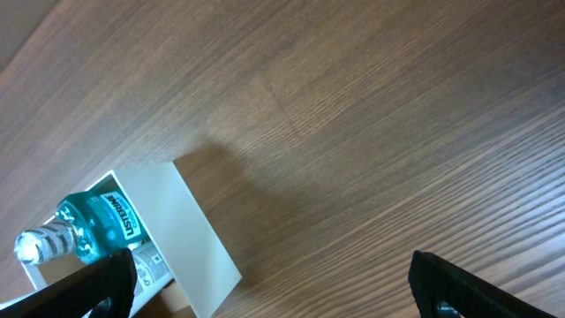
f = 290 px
point (258, 170) depth = 14.2 inches
depth at point (535, 124) = 11.1 inches
real distance point (64, 177) to point (292, 50) = 15.7 inches
nearest to cam (point (64, 177)|point (229, 216)) = point (229, 216)
measured depth of point (514, 244) = 11.6 inches
Euclidean point (258, 170)–point (535, 124) = 11.7 inches
viewer distance to point (548, 163) = 11.1 inches
